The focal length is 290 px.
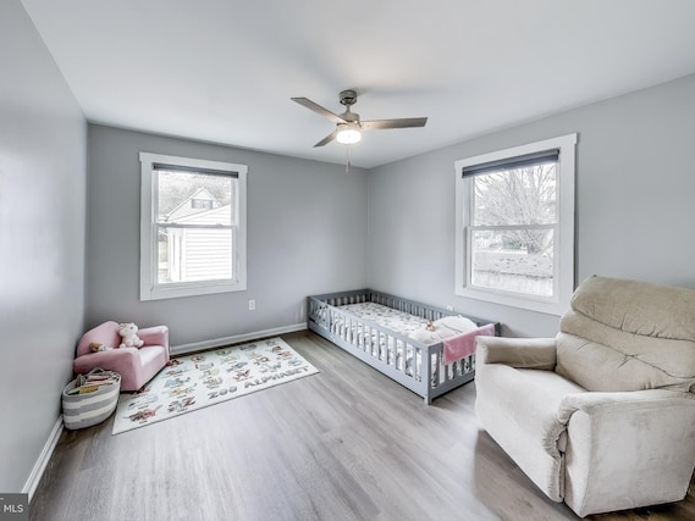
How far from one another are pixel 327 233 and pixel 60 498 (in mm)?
3608

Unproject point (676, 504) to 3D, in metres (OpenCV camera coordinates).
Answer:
(1.71, 1.28, 1.63)

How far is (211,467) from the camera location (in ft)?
5.70

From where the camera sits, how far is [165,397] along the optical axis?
8.03 feet

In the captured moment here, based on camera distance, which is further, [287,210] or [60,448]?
[287,210]

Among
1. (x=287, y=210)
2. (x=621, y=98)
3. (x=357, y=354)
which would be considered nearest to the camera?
(x=621, y=98)

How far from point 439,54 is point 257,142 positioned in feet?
7.38

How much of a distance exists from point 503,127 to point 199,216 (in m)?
3.46

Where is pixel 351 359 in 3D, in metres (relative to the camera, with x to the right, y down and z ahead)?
(0.03, 1.10, 3.29)

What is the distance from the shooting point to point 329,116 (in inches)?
80.9

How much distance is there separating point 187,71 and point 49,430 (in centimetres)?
252

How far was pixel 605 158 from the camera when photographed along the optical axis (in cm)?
247

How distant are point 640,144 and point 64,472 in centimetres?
442

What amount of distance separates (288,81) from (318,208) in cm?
229

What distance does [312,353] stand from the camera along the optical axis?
342cm

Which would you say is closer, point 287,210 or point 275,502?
point 275,502

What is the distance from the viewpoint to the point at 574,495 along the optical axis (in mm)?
1492

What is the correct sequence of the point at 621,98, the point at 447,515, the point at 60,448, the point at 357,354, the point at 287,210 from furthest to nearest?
the point at 287,210 → the point at 357,354 → the point at 621,98 → the point at 60,448 → the point at 447,515

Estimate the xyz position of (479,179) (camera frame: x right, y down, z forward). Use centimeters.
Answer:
(148, -91, 340)

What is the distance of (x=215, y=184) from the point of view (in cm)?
355

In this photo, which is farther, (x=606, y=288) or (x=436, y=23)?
(x=606, y=288)

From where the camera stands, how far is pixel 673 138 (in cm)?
217

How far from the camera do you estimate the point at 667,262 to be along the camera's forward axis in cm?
221
